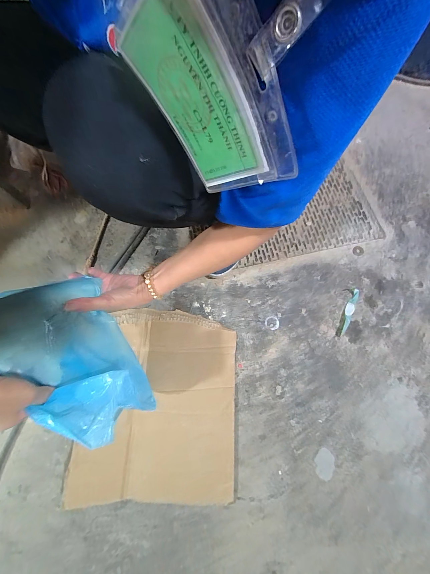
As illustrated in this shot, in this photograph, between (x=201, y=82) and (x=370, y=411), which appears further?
(x=370, y=411)

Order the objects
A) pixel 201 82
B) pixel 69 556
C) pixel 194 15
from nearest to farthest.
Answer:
pixel 194 15 < pixel 201 82 < pixel 69 556

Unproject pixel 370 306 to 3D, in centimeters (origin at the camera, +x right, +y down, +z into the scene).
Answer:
(34.0, 4.3, 47.5)

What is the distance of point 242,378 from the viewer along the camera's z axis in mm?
440

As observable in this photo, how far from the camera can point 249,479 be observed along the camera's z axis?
1.285ft

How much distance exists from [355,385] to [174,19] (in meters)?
0.547

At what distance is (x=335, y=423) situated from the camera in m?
0.415

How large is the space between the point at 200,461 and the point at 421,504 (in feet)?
1.290

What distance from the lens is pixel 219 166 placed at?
15.3cm

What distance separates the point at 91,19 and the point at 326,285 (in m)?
0.512

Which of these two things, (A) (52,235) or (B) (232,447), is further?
(A) (52,235)

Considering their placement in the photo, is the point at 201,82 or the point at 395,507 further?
the point at 395,507

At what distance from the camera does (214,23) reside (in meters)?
0.089

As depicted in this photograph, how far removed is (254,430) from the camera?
415 mm

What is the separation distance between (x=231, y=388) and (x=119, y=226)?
0.452 metres

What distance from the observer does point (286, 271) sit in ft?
1.642

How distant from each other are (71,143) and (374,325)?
1.871 ft

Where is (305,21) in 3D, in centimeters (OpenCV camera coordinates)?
(3.4, -9.8, 8.0)

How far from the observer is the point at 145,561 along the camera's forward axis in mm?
359

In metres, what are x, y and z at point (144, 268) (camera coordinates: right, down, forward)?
(-0.166, -0.044, 0.509)

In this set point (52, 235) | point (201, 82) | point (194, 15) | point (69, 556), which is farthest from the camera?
point (52, 235)

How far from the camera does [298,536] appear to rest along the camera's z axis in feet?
1.205
